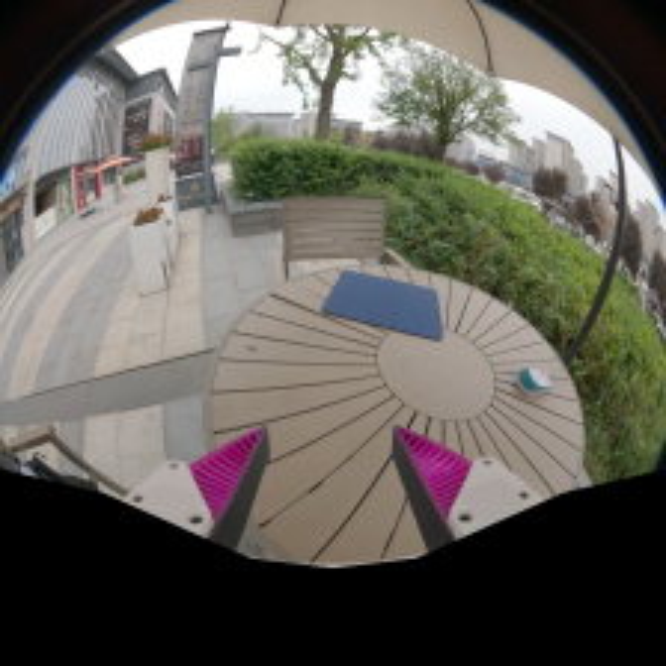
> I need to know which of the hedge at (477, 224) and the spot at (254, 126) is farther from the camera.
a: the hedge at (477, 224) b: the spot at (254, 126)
b
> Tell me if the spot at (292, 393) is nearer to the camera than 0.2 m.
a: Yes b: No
b
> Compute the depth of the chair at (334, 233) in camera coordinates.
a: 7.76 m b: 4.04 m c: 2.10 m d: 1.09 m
d
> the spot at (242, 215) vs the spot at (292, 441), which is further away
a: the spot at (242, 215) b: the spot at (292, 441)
a
